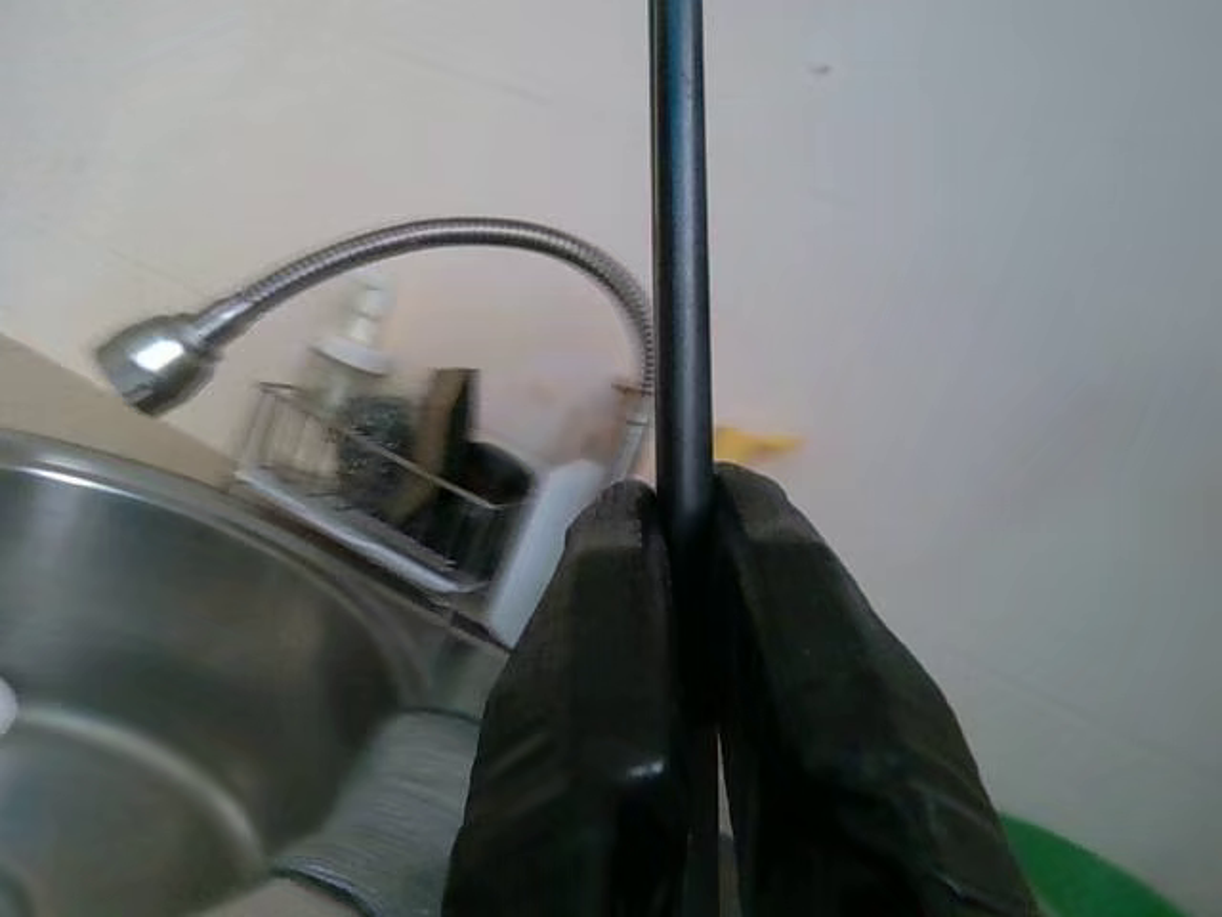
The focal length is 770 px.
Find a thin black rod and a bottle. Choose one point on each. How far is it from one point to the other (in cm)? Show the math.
Thin black rod: at (680, 81), depth ≈ 9.5 cm
Bottle: at (346, 367), depth ≈ 55.6 cm
Offset in the image plane ≈ 19.9 cm
Depth offset = 55.6 − 9.5 = 46.1 cm
Straight-line distance = √(offset in the image plane² + depth offset²) = √(19.9² + 46.1²) = 50.2 cm
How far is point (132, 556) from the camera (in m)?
0.507
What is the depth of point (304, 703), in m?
0.474
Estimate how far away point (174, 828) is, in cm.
47.8
